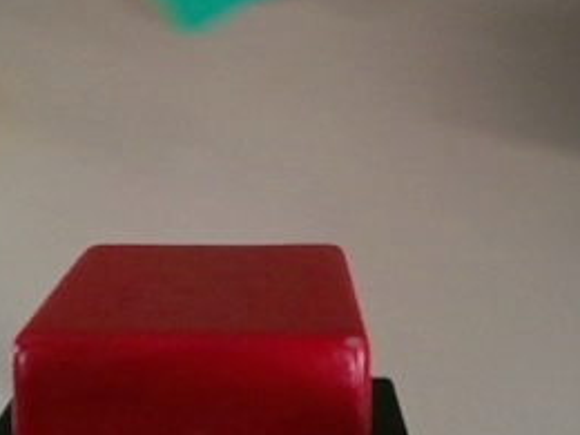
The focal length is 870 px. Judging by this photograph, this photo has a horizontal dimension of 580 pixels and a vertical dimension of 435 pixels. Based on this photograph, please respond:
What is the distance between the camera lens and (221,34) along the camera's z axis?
1.199 ft

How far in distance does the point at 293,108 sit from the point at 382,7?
0.232ft

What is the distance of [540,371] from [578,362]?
20 mm

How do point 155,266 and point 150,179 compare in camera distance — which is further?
point 150,179

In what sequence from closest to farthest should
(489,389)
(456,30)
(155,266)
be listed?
1. (155,266)
2. (456,30)
3. (489,389)

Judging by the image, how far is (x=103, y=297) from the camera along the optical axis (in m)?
0.141

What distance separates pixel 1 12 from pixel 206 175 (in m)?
0.140

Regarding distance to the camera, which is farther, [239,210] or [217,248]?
[239,210]

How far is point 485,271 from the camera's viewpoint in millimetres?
367

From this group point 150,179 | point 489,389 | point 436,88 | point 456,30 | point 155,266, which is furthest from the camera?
point 150,179

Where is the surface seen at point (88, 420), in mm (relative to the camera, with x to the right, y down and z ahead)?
(-28, 28, 125)

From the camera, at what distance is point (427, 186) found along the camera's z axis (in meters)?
0.355

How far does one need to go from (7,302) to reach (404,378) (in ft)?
1.092

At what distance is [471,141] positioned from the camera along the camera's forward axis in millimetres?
329

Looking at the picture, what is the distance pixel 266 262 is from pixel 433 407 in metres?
0.306

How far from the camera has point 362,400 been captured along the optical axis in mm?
126

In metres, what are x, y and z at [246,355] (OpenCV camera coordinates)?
(-0.006, 0.019, 0.123)

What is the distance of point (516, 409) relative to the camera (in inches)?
16.10

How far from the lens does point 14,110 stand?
19.20 inches

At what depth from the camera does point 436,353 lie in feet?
1.363

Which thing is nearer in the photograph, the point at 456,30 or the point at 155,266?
the point at 155,266

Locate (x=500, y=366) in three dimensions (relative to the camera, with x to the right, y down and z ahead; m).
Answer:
(0.094, 0.065, 0.397)

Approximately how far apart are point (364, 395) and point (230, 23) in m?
0.258
